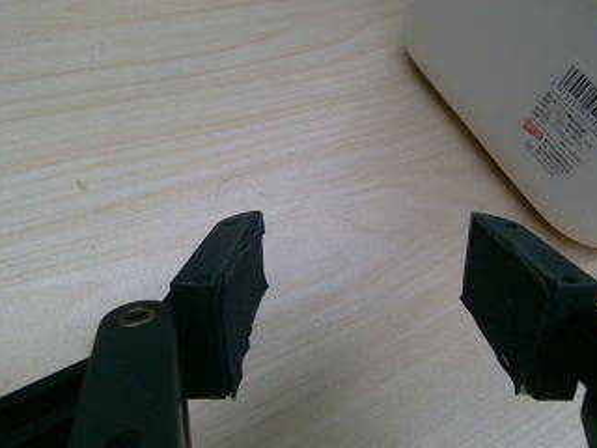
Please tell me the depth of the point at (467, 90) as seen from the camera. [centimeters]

17.6

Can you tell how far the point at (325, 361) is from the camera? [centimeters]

13.6

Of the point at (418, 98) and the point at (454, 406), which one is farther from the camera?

point at (418, 98)

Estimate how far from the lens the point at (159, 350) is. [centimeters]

6.1

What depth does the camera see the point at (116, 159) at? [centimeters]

17.4

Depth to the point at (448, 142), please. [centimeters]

19.4

